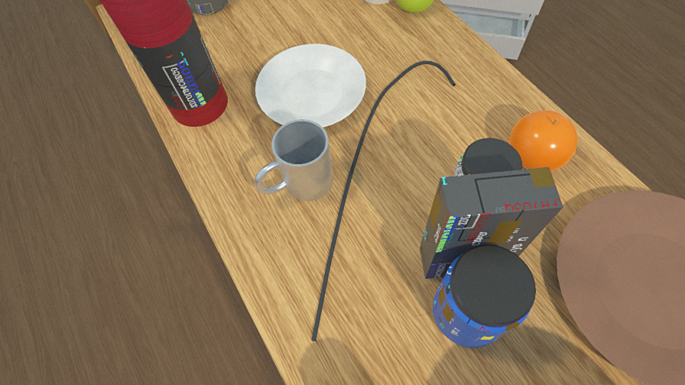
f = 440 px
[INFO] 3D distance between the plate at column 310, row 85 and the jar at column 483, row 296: 0.419 m
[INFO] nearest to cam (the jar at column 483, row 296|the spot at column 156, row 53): the jar at column 483, row 296
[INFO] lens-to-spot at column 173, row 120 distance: 0.660 m
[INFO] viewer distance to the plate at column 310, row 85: 0.673 m
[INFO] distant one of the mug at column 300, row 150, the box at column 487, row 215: the mug
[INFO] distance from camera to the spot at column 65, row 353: 1.310 m
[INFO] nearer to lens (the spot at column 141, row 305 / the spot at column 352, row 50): the spot at column 352, row 50
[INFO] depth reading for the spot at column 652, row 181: 1.480 m
